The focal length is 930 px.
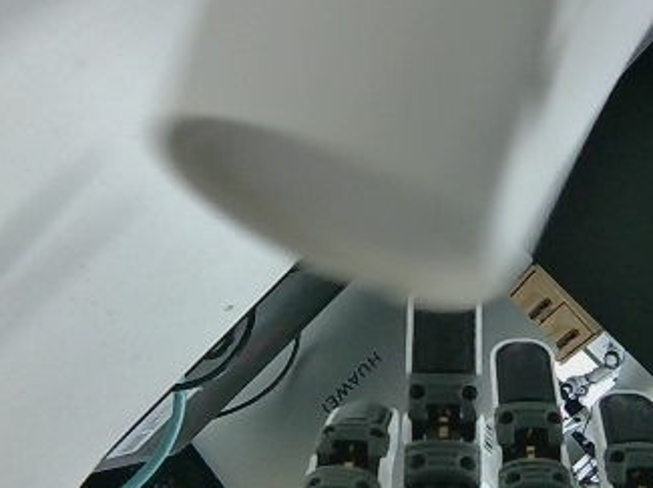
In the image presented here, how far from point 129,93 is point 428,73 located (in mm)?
113

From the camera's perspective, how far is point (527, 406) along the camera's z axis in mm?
200

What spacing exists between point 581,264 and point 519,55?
580mm

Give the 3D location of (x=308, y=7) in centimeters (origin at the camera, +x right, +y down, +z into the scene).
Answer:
(-0.3, -4.0, 16.4)

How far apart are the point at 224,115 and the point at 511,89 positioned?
0.172 feet

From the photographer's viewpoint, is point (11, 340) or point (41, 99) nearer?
point (41, 99)

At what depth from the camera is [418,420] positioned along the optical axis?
7.70 inches

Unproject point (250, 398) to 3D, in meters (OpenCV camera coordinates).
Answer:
(-0.072, 0.148, 0.899)

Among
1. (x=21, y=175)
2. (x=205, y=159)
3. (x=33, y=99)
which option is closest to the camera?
(x=205, y=159)

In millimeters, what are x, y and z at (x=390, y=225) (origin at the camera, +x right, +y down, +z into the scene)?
(12, -3, 176)

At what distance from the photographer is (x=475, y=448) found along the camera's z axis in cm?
18.6

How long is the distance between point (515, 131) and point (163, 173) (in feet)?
0.518

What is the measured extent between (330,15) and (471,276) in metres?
0.059

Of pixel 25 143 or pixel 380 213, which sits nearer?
pixel 380 213

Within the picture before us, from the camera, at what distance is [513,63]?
172mm

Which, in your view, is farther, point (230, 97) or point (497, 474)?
point (497, 474)

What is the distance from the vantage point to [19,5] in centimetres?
19.7

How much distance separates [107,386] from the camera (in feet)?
1.448

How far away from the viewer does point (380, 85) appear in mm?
162

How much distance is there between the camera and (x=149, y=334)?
1.397 ft

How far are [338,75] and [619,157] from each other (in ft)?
1.964

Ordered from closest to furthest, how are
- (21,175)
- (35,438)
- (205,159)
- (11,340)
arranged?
(205,159) → (21,175) → (11,340) → (35,438)

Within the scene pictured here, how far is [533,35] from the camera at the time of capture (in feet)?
0.578
